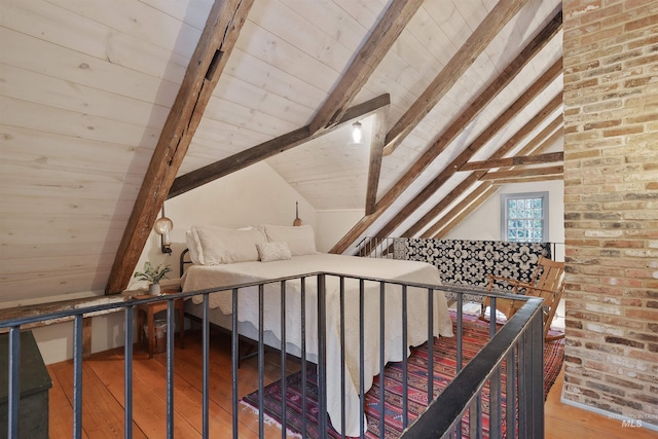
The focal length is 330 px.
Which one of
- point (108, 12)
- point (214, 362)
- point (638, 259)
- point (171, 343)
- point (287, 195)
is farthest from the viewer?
point (287, 195)

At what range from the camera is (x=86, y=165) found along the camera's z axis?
2.02 m

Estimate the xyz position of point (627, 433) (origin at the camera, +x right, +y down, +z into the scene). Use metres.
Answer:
(1.69, 1.21, 1.84)

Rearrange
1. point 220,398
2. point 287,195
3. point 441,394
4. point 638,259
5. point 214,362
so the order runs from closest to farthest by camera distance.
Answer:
point 441,394, point 638,259, point 220,398, point 214,362, point 287,195

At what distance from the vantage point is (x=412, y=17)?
219cm

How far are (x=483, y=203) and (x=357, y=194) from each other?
3834 mm

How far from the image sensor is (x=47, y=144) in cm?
181

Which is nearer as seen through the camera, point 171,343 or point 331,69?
point 171,343

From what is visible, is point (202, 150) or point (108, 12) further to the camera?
point (202, 150)

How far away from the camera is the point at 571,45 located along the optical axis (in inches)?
82.4

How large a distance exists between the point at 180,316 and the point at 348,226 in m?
2.56

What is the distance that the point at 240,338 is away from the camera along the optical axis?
294 centimetres

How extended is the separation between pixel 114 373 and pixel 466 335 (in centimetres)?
329

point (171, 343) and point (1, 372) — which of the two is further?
point (1, 372)

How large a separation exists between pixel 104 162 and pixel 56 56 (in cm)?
73

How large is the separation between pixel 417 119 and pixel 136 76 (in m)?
2.36

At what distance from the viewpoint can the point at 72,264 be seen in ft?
8.80

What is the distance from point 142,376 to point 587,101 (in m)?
3.74

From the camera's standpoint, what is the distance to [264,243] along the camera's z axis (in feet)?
12.0

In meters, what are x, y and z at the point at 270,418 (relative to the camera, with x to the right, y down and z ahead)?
(-0.37, 1.27, 2.08)

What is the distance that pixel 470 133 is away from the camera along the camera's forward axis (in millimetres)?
4137

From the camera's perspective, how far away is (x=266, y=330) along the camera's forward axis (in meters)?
2.51

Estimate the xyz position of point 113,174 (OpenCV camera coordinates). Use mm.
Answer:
(-1435, -301, 2168)
